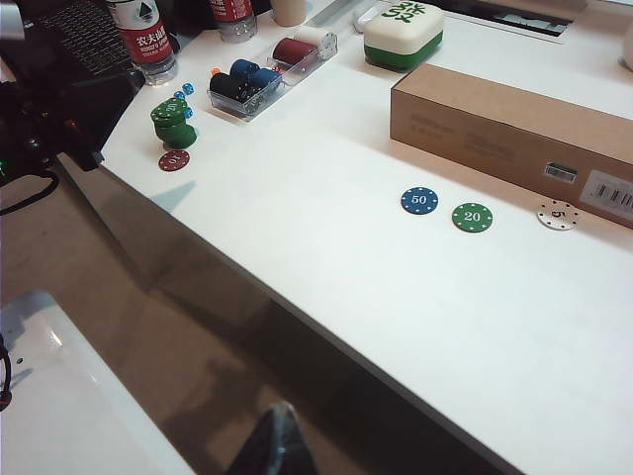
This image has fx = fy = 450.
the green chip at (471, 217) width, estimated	0.038 m
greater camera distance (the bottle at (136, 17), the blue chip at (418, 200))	The bottle
